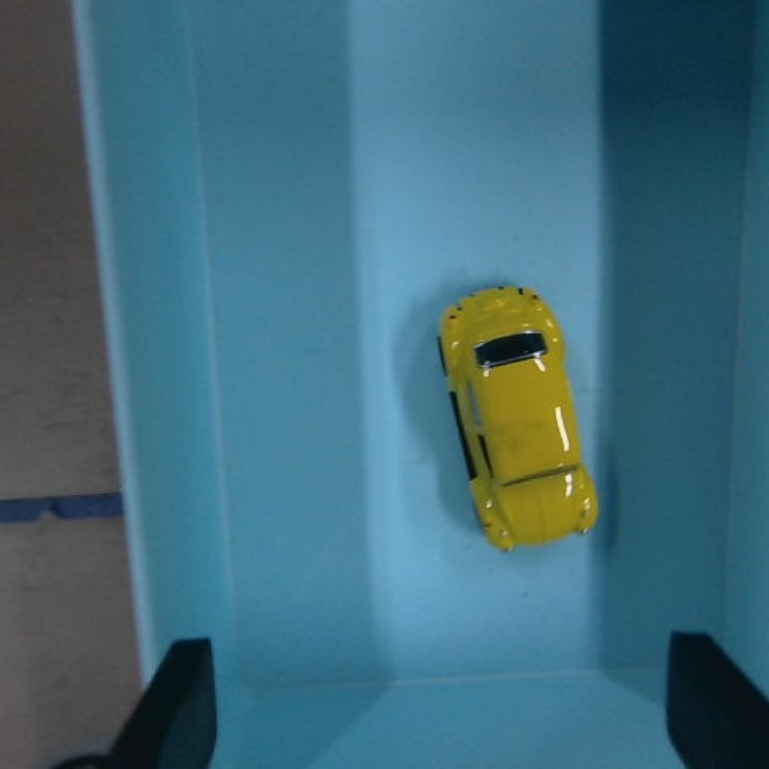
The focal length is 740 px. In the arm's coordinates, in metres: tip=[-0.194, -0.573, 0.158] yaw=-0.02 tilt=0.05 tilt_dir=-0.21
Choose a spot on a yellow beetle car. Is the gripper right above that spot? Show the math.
Yellow beetle car: at (500, 343)
Going straight down, the gripper lands at: (393, 485)
Error right in the picture ≈ 0.038 m
Error up in the picture ≈ 0.062 m
Picture right, in the arm's axes = (cos(yaw), sin(yaw)) = (cos(-0.02), sin(-0.02)) = (1.000, -0.020)
Picture up, in the arm's axes = (-sin(yaw), cos(yaw)) = (0.020, 1.000)
Move = error right × picture right + error up × picture up = 0.038 × (1.000, -0.020) + 0.062 × (0.020, 1.000) = (0.039, 0.061) m
New position = tip + move = (-0.194, -0.573) + (0.039, 0.061) = (-0.155, -0.512) m
Length of the move = √(0.039² + 0.061²) = 0.072 m
Lined up (within 0.02 m)? 0.072 ≥ 0.02, so no
